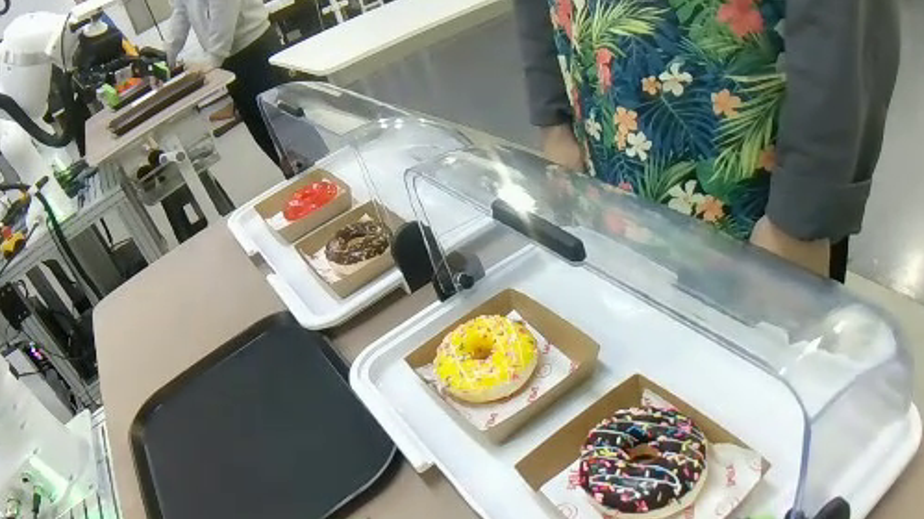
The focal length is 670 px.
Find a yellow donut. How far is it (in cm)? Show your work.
Position in the image: (486, 360)
Edges: (436, 359), (537, 359)
Apparent span = 537 − 436 = 101 px
Real span ≈ 9.5 cm
Depth = focal length × real span / apparent span = 670 × 9.5 / 101 = 63.0 cm
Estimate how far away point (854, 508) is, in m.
0.405
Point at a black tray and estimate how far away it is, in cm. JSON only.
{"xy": [256, 445], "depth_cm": 64.1}
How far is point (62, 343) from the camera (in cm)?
212.9
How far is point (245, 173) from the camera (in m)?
3.187
